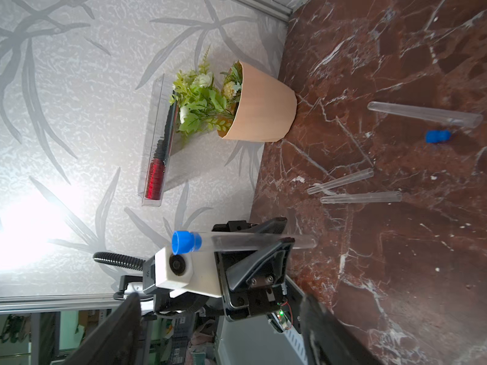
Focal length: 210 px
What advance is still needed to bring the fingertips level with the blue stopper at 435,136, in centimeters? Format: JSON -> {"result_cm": 21.4}
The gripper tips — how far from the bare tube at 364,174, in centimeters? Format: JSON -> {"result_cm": 38.1}
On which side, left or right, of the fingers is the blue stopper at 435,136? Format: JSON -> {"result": "right"}
